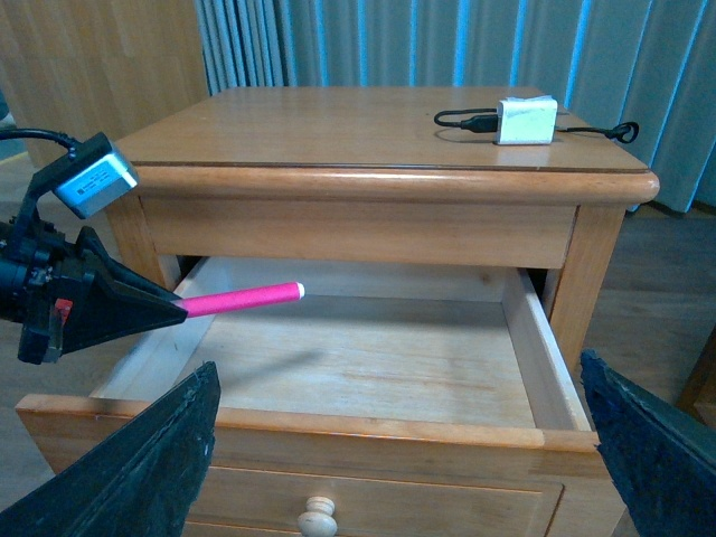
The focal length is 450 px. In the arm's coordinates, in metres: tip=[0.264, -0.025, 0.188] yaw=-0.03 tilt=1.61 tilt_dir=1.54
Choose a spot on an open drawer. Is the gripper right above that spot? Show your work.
Open drawer: at (370, 369)
Spot straight below the gripper: below the picture
Error right in the picture: about -0.005 m
Error up in the picture: about 0.269 m
Picture right, in the arm's axes = (cos(yaw), sin(yaw)) = (cos(-0.03), sin(-0.03)) = (1.000, -0.030)
Picture up, in the arm's axes = (-sin(yaw), cos(yaw)) = (0.030, 1.000)
Move = error right * picture right + error up * picture up = -0.005 * (1.000, -0.030) + 0.269 * (0.030, 1.000) = (0.003, 0.269) m
Goal = tip + move = (0.264, -0.025) + (0.003, 0.269) = (0.267, 0.244) m
Length of the move = sqrt(0.003^2 + 0.269^2) = 0.269 m
Lined up (within 0.02 m)? 0.269 >= 0.02, so no
